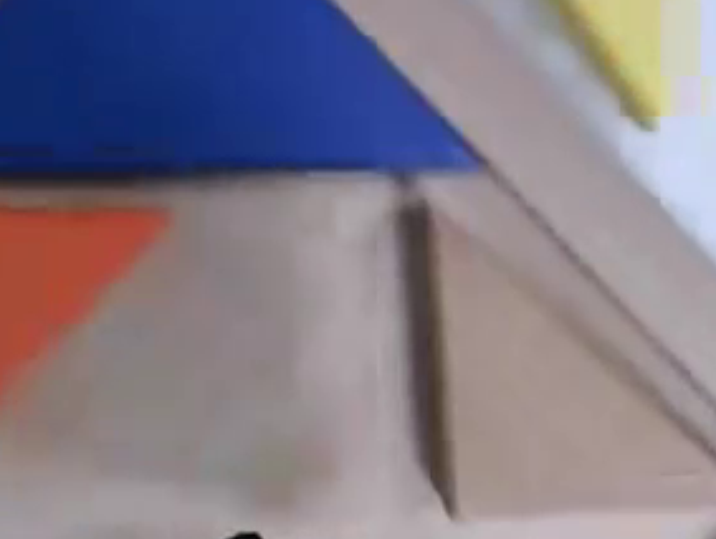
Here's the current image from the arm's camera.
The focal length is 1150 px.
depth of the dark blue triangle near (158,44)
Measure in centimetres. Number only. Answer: 12.3
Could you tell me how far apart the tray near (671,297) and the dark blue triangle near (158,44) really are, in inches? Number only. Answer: 2.4
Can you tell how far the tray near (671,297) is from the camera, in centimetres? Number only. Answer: 12.9
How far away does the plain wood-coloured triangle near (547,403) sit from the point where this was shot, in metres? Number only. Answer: 0.132
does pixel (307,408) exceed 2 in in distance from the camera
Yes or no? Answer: yes
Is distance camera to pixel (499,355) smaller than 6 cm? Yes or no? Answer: no
